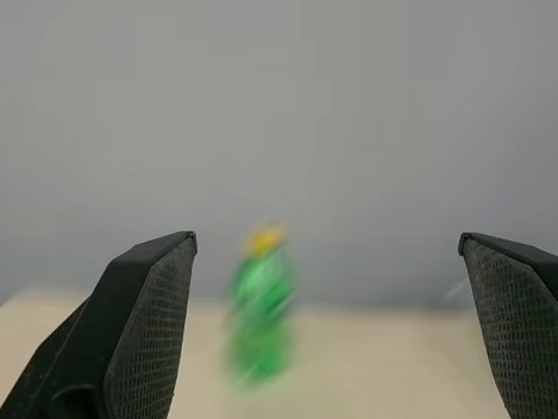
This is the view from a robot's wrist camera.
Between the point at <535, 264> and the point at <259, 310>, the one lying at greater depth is the point at <259, 310>.
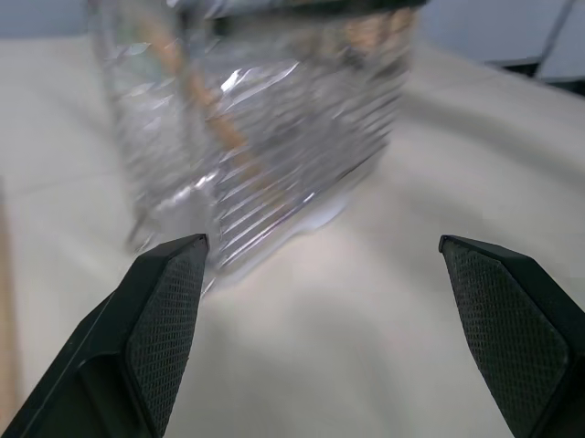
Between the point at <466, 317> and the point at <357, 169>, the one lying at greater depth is the point at <357, 169>.
